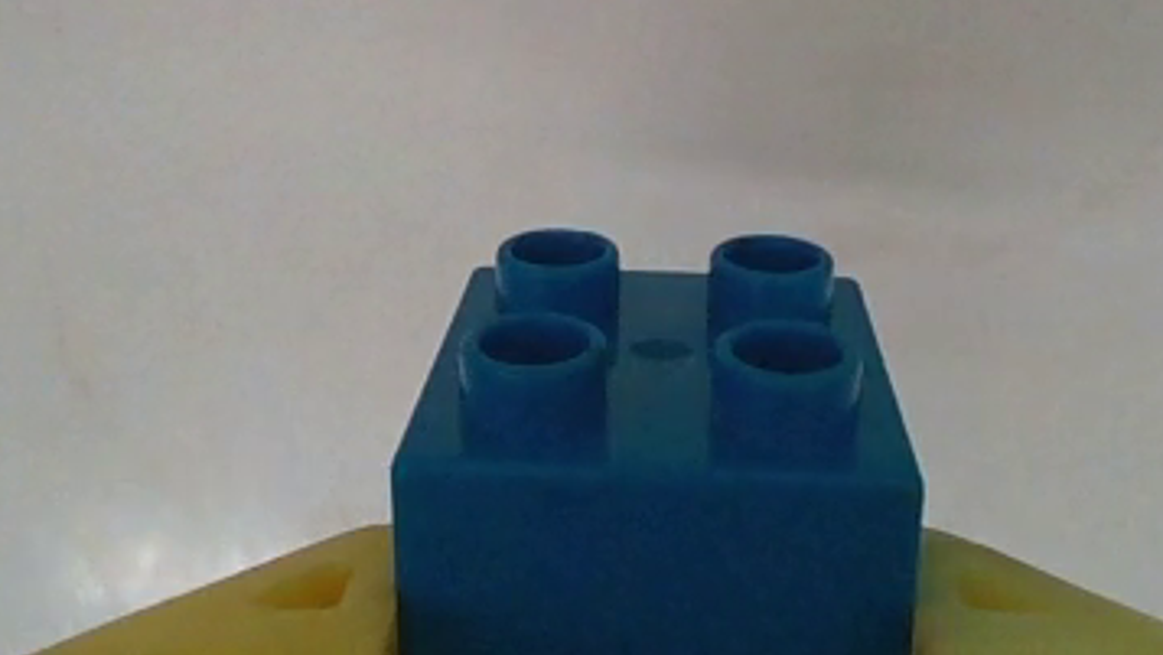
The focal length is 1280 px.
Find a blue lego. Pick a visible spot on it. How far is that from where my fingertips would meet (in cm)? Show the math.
Where the fingertips would meet: at (653, 598), depth ≈ 9.4 cm
Blue lego: at (659, 483), depth ≈ 7.5 cm
Ahead = object depth - fingertip depth = 7.5 - 9.4 = -1.9 cm
Right of the fingertips ≈ 0.0 cm
Down from the fingertips ≈ -1.4 cm
Straight-line distance = √(ahead² + right² + down²) = √((-1.9)² + 0.0² + (-1.4)²) = 2.4 cm
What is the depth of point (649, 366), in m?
0.089
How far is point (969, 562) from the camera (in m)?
0.086
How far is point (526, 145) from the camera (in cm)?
17.1
